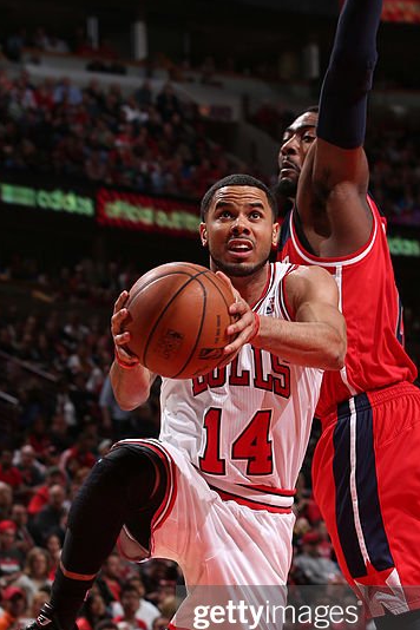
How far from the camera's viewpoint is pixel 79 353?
24.6m

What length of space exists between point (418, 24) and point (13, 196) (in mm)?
13946

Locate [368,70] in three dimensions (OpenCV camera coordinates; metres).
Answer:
(0.49, -0.76, 5.09)

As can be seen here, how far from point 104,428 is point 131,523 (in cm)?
1616

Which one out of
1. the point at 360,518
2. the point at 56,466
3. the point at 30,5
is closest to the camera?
the point at 360,518

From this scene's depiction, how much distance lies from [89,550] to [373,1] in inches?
75.8

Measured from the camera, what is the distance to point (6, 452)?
18873mm

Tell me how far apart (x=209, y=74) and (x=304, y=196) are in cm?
3261

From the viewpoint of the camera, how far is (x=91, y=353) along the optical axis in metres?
24.9

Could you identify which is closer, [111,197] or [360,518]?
[360,518]

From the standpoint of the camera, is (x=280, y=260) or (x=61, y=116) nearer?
(x=280, y=260)

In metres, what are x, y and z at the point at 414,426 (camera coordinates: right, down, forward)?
(0.65, 0.35, 5.16)

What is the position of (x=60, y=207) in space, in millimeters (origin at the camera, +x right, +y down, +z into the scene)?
(-2702, -1948, 29836)

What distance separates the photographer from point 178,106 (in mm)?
34866

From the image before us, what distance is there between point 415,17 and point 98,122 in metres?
10.3

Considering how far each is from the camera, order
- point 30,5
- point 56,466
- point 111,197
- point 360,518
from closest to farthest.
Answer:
point 360,518, point 56,466, point 111,197, point 30,5

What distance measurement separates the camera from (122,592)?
1446cm

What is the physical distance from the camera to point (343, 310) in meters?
5.28

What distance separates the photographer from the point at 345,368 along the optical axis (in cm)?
529

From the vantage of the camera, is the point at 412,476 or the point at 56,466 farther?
the point at 56,466

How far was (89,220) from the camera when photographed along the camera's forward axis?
99.9 feet

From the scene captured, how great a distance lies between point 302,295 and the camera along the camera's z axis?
510 centimetres

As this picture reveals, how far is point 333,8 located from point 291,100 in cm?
227
